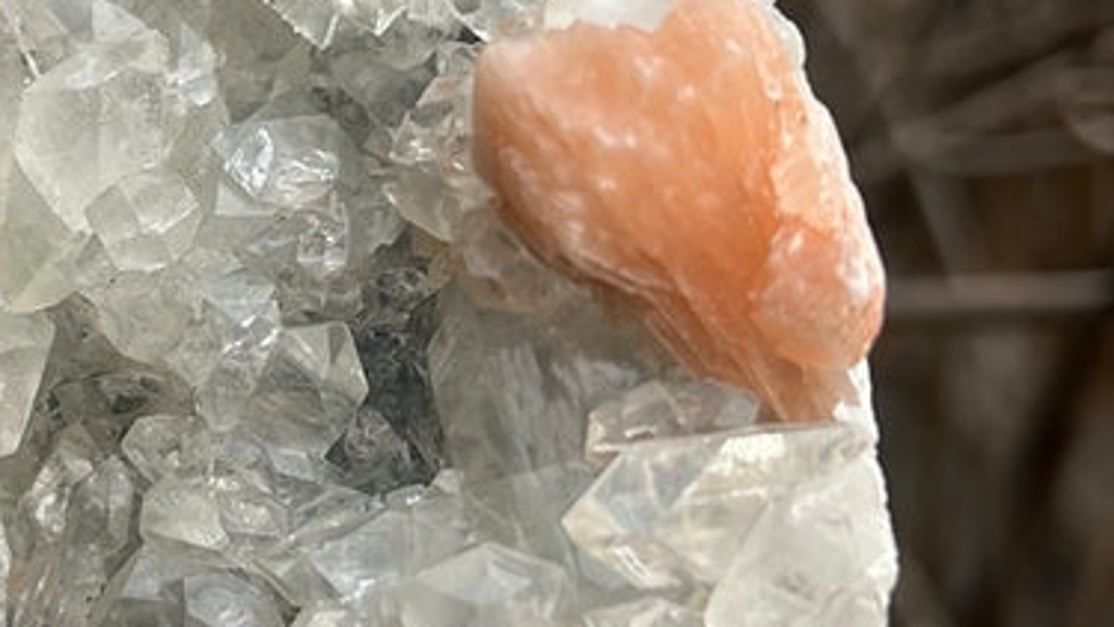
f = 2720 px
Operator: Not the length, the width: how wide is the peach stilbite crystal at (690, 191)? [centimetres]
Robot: 2.2 cm
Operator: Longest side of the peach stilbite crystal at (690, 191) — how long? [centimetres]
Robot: 3.6 cm
